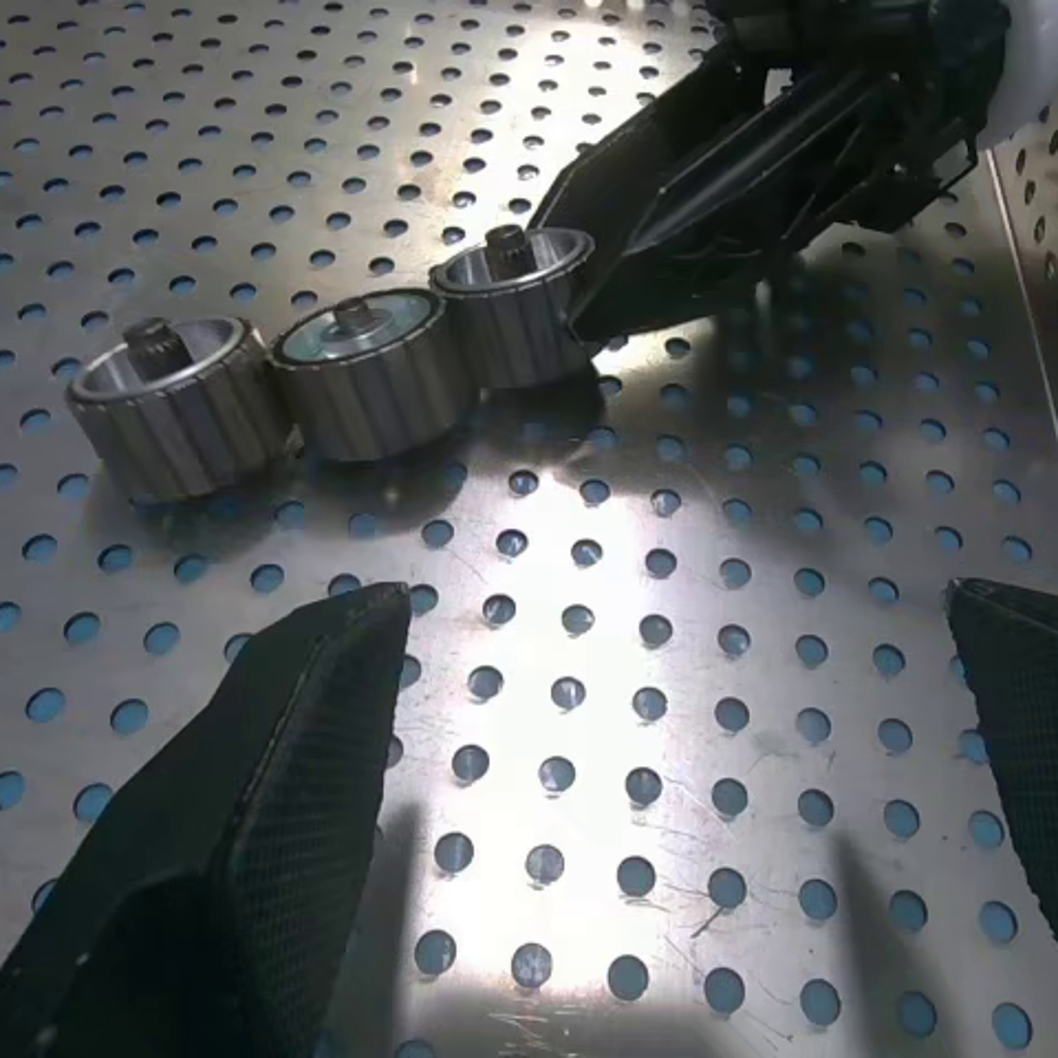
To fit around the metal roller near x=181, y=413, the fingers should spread 3.4 centimetres.
